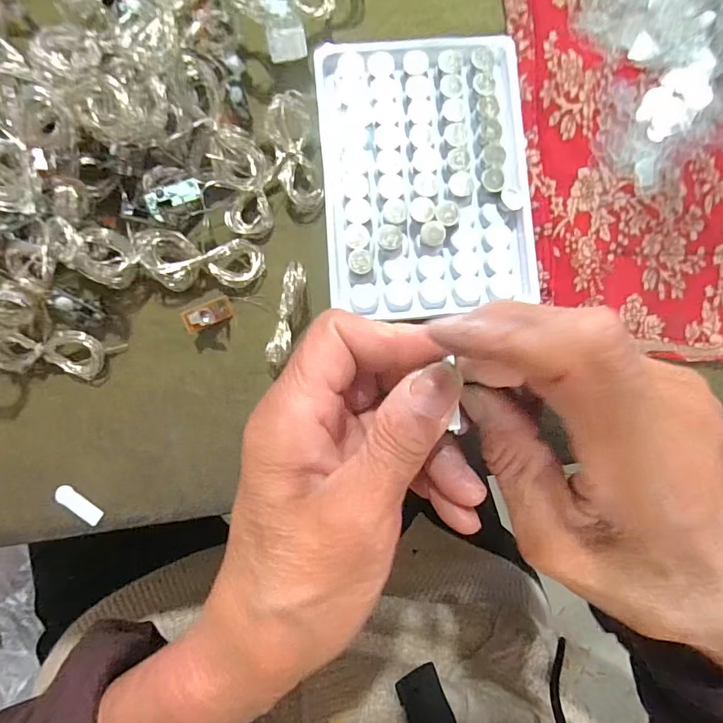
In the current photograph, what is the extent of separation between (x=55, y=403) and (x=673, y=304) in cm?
29.1

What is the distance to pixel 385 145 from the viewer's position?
200mm

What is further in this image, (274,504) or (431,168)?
(431,168)

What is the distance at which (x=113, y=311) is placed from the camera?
8.05 inches

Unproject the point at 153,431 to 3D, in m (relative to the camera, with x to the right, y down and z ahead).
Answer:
(-0.096, 0.033, 0.203)

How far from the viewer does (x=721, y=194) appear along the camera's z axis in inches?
8.08

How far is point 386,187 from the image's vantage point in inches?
7.83

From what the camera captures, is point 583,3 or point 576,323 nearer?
point 576,323

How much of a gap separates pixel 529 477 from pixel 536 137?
162 mm

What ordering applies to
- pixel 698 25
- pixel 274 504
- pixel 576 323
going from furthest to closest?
pixel 698 25 > pixel 274 504 > pixel 576 323

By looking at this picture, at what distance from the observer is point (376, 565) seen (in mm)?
131

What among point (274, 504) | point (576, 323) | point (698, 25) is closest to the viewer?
point (576, 323)

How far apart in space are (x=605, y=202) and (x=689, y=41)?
0.273 ft

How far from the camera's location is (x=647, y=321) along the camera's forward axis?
200 mm

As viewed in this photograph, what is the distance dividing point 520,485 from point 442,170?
0.14 metres

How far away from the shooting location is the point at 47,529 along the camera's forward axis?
20.0 centimetres

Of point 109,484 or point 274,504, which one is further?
point 109,484

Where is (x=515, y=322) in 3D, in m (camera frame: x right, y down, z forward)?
(0.040, -0.010, 0.112)

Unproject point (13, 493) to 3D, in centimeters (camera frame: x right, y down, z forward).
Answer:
(-15.9, 6.0, 20.1)

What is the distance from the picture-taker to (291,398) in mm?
143

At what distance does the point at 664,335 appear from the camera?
199mm

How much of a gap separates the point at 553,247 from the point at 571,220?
0.050 feet

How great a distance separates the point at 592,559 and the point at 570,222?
0.484ft
